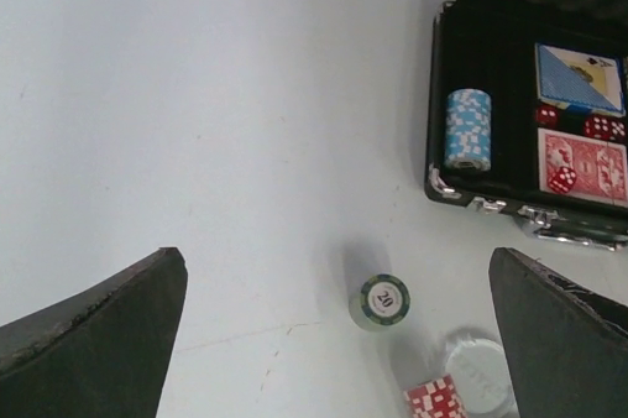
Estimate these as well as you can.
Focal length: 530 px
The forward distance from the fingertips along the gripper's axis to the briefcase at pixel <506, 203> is 7.8 inches.
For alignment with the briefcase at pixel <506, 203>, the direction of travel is right.
